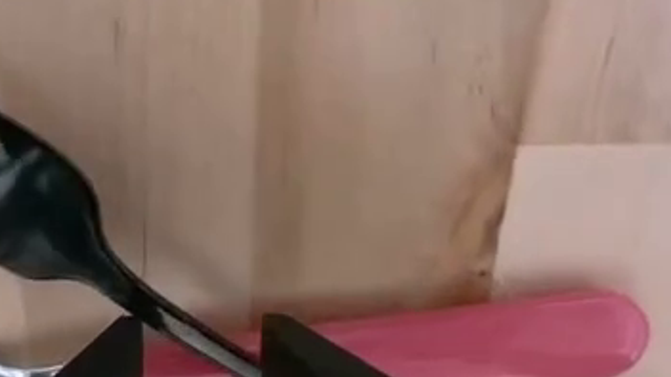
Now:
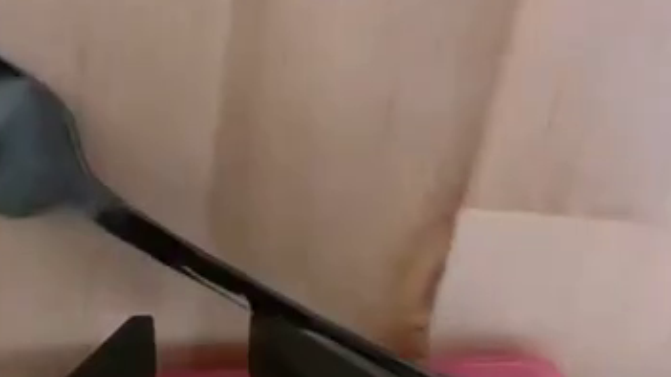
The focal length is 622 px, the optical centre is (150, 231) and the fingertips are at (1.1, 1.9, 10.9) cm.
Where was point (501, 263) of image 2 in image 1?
[566, 199]
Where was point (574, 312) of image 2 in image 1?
[651, 244]
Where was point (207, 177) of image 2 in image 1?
[252, 146]
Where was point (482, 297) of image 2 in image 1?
[547, 236]
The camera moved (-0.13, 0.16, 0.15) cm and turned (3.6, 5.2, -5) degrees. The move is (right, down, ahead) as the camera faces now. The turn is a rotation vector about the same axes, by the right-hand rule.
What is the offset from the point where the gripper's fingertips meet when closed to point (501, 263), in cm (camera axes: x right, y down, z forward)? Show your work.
Same point in image 1: (566, 199)
Lens distortion: small
With the camera's turn undone = (566, 199) rotated by (-3.6, -5.2, 5) degrees = (488, 271)
Disparity in x = 488 - 501 = -13 px
Pixels from centre = 488 - 150 = 338 px
Depth = (focal length * move right - pixels from centre * move ahead) / disparity = (622 * (-0.13) - 338 * 0.15) / (-13) = (-80.86 - 50.7) / (-13) = -131.56 / (-13) = 10.1 cm
Right of the camera = (x - centre x) * depth / focal length = (501 - 150) * 10.1 / 622 = 5.7 cm
Down from the camera = (y - centre y) * depth / focal length = (263 - 231) * 10.1 / 622 = 0.5 cm
From the fingertips = (right, down, depth) - fingertips = (5.7, 0.5, 10.1) - (1.1, 1.9, 10.9) = (4.6, -1.4, -0.8) cm
Is that point where the fingertips would close? maybe
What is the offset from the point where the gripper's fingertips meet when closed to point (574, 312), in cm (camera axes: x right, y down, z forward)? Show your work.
Same point in image 1: (651, 244)
Lens distortion: small, but the parallax is too slight for a reliable depth
Depth ≈ 11.3 cm
Right of the camera = (x - centre x) * depth / focal length = (574 - 150) * 11.3 / 622 = 7.7 cm
Down from the camera = (y - centre y) * depth / focal length = (312 - 231) * 11.3 / 622 = 1.5 cm
From the fingertips = (right, down, depth) - fingertips = (7.7, 1.5, 11.3) - (1.1, 1.9, 10.9) = (6.6, -0.4, 0.4) cm
Is that point where the fingertips would close? no
